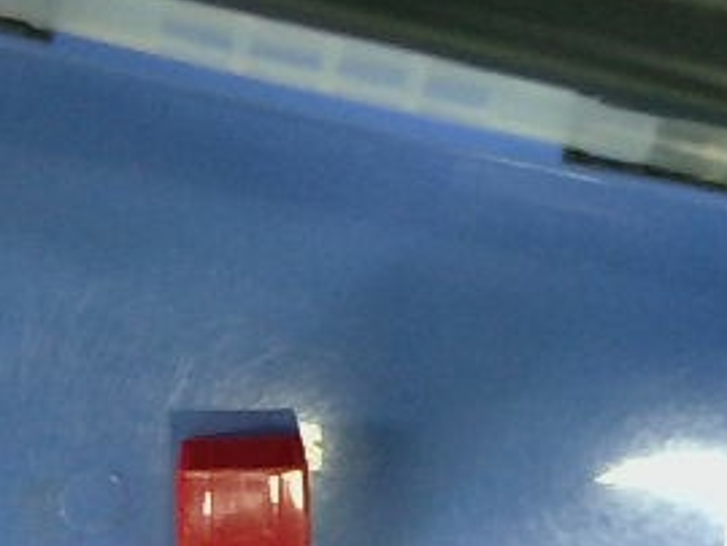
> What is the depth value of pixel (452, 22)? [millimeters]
147 mm
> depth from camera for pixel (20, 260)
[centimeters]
31.4 cm
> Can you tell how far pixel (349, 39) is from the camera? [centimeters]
14.8 cm
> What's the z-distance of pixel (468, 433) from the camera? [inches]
13.1 in
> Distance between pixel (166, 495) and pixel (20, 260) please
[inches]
2.8 in
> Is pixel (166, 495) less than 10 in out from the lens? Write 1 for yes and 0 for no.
0
